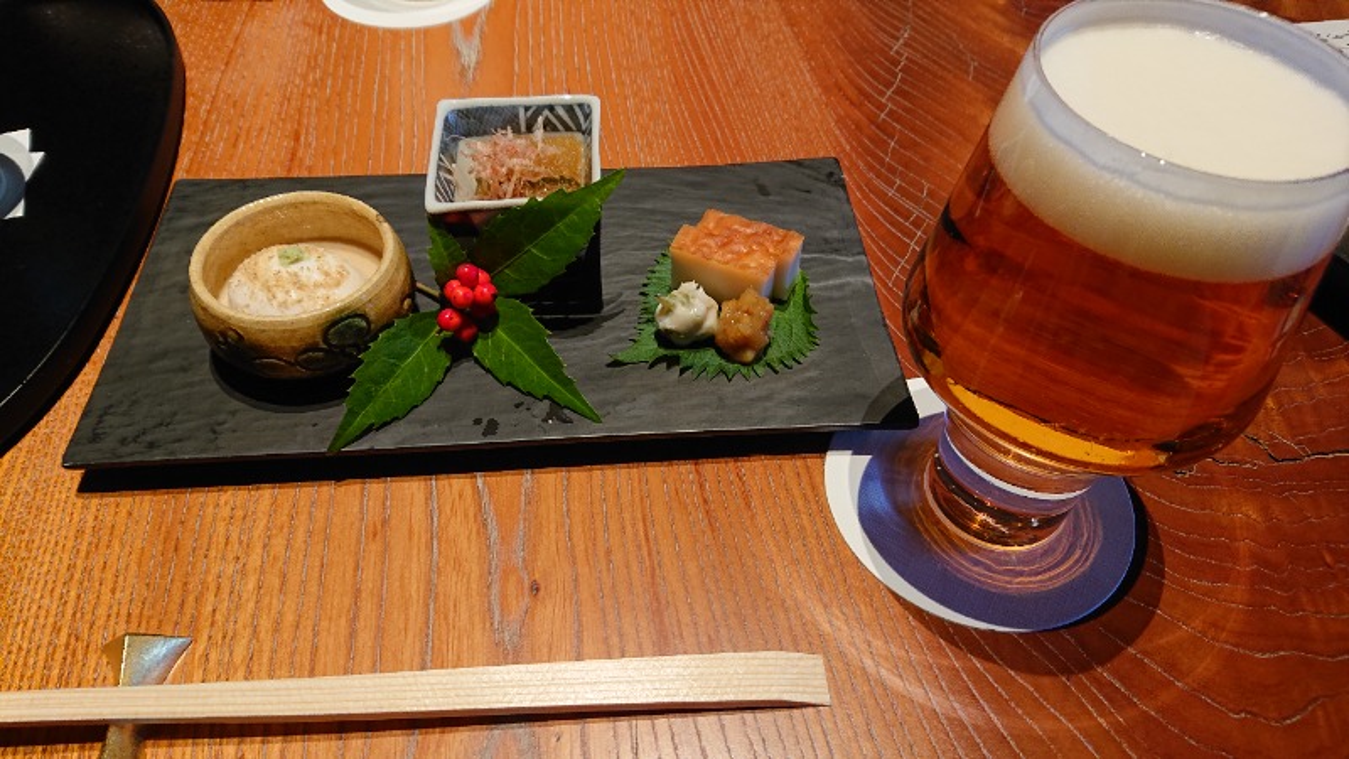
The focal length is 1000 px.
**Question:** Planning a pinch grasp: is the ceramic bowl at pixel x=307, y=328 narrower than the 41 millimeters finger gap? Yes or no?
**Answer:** No

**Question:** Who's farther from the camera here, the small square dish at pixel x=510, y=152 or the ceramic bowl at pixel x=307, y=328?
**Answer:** The small square dish

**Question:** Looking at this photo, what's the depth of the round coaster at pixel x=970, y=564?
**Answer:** 285 millimeters

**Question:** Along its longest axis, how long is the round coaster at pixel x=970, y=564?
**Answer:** 89 millimeters

